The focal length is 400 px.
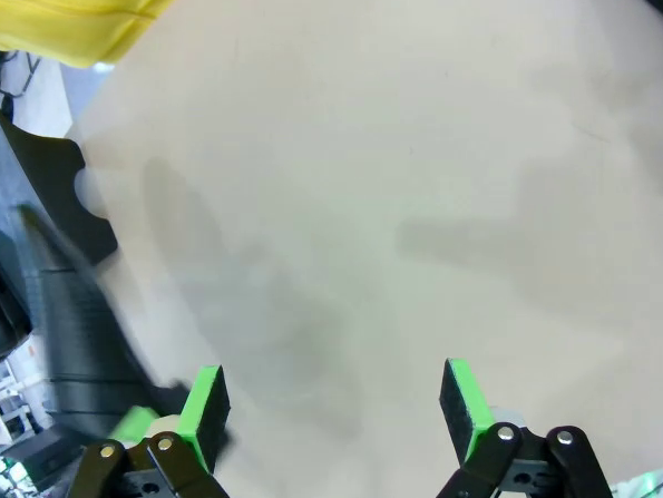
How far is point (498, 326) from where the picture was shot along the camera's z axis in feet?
0.915

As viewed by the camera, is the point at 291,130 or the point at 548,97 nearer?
the point at 548,97

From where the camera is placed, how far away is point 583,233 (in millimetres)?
239

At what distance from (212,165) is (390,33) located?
195 millimetres

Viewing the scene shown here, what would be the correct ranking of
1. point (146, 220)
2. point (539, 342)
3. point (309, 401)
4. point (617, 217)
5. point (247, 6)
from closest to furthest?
point (617, 217), point (539, 342), point (247, 6), point (309, 401), point (146, 220)

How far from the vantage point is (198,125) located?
355 millimetres

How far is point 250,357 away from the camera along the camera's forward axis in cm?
38.8

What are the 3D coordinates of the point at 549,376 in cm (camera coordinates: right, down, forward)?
(16.7, 9.6, 26.8)

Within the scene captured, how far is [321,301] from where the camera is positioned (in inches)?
13.31

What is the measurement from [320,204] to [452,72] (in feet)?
0.469

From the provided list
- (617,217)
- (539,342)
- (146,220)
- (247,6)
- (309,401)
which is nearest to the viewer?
(617,217)

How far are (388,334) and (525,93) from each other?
0.690 feet

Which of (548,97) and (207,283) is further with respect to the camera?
(207,283)

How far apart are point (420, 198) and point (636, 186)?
158mm

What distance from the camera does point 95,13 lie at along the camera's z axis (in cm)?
35.5

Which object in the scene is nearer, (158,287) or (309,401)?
(309,401)

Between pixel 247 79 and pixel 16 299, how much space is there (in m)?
0.499

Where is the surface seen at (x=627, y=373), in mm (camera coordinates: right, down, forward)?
(226, 94, 239)

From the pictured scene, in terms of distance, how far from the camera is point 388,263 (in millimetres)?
306

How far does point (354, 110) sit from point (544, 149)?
14.0 cm

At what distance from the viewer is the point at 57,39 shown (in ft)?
1.203

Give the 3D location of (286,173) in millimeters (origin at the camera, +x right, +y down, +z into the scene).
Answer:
(-36, -62, 326)

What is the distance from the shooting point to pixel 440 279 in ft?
0.955
